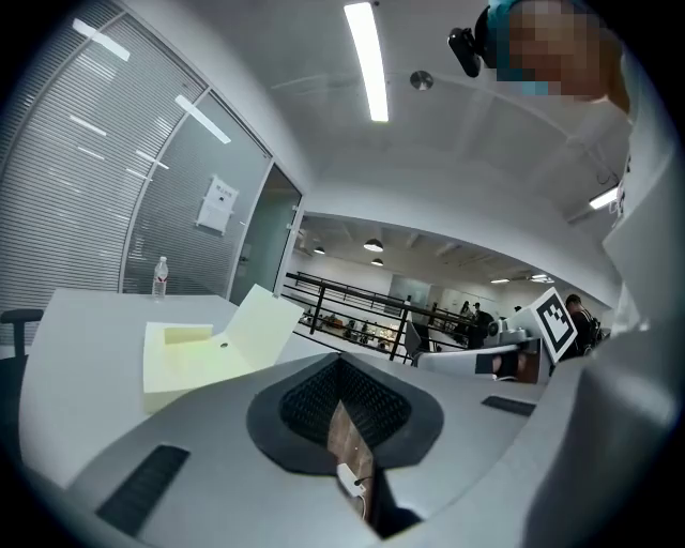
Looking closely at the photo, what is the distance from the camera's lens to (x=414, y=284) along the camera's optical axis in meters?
5.613

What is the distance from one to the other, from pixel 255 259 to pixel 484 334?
9.700 ft

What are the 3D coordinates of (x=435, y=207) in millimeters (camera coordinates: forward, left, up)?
(2102, -1425, 1023)

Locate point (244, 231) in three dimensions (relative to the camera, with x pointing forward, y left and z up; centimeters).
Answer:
(162.2, 105.6, 49.0)

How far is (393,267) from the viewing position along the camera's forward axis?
535.6 centimetres

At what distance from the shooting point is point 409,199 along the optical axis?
7.260 ft

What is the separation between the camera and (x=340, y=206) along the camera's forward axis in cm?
246.9

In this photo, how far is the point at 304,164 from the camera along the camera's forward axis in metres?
2.229

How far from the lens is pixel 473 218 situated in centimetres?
193.0

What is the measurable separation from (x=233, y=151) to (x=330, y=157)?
6.505 ft

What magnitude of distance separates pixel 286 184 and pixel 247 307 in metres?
2.172

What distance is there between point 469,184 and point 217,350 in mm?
3392

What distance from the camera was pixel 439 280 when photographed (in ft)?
16.924

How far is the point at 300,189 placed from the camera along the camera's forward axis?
235.5cm

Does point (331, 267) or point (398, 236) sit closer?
point (398, 236)

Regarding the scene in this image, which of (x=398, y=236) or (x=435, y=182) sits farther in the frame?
(x=398, y=236)

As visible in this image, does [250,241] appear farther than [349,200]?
No

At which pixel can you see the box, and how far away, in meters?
(197,354), 0.370 meters
